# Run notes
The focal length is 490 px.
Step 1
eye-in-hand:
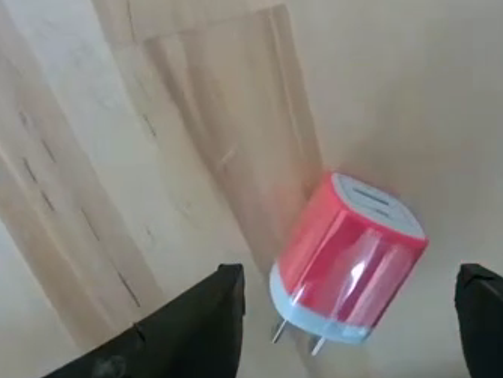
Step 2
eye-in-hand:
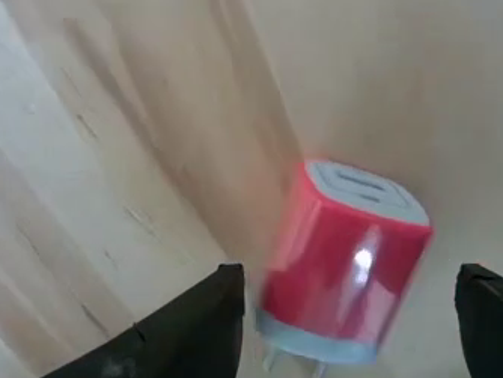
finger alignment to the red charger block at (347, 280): 2 mm left and 6 mm up
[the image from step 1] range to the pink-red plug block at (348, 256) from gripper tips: 12 mm
